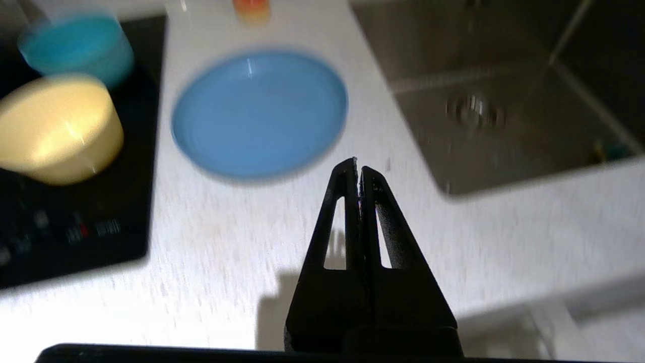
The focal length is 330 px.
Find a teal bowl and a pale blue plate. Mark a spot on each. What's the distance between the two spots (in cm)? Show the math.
Teal bowl: at (77, 48), depth ≈ 44.6 cm
Pale blue plate: at (259, 113), depth ≈ 40.2 cm
Offset across the image ≈ 27.9 cm
Depth offset = 44.6 − 40.2 = 4.4 cm
Total distance = √(offset across the image² + depth offset²) = √(27.9² + 4.4²) = 28.2 cm
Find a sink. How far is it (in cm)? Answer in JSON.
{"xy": [504, 101], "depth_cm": 70.5}
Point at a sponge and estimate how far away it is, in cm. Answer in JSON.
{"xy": [611, 149], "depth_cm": 62.3}
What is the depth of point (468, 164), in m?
0.632
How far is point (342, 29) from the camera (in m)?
0.504
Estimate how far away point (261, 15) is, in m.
0.502
